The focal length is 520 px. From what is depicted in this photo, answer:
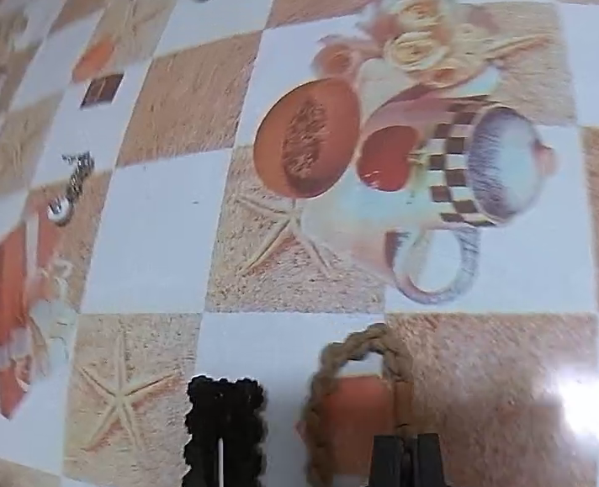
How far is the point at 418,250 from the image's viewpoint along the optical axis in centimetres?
15.9

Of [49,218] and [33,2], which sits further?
[33,2]

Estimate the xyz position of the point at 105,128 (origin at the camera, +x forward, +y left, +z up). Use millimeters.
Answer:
(244, 98, 59)

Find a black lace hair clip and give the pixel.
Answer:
(222, 463)

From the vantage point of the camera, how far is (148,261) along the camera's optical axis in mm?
198

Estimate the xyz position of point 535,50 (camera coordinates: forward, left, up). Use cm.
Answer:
(17.3, -8.5, 7.7)

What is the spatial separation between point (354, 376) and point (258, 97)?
122 millimetres

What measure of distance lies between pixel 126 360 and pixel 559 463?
15.3 cm

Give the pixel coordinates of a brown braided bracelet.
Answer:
(354,395)

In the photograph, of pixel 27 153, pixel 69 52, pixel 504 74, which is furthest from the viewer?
pixel 69 52

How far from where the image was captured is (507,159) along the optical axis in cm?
15.9

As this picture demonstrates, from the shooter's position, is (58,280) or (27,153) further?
(27,153)

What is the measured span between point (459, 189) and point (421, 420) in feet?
0.243

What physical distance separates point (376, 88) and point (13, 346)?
195 millimetres

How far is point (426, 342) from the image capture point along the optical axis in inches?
5.77

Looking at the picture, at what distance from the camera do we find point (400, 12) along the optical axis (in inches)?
8.02

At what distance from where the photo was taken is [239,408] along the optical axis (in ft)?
0.505

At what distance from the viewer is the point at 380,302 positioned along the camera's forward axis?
15.7 centimetres

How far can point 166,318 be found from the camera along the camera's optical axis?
185 millimetres
